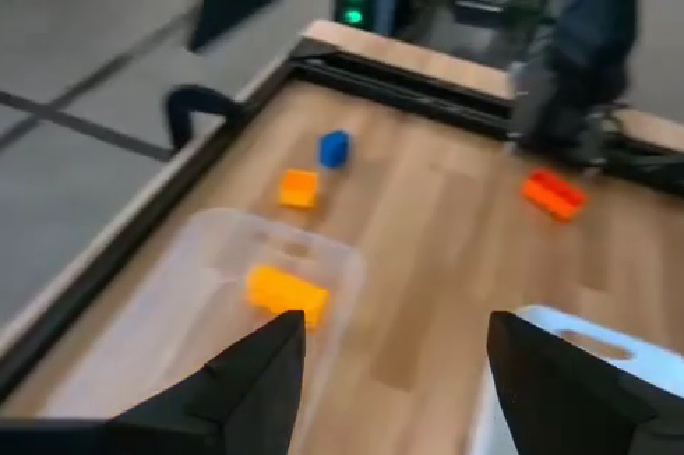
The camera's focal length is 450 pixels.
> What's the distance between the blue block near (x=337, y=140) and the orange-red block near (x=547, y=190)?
24.6 centimeters.
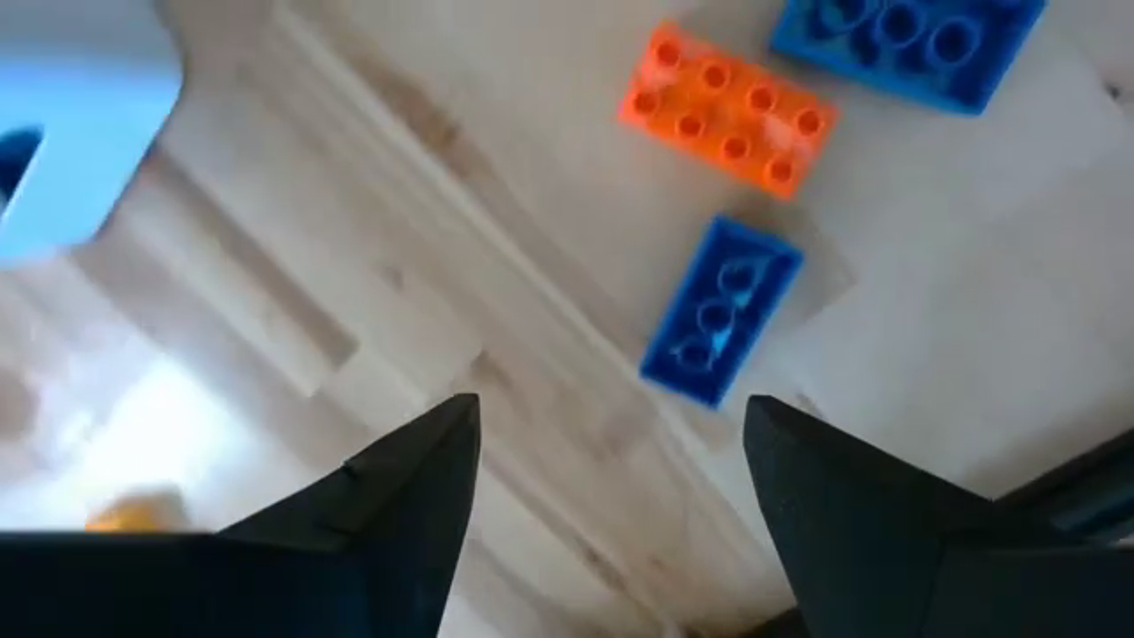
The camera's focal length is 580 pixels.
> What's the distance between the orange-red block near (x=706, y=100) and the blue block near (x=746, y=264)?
5.6 centimeters.
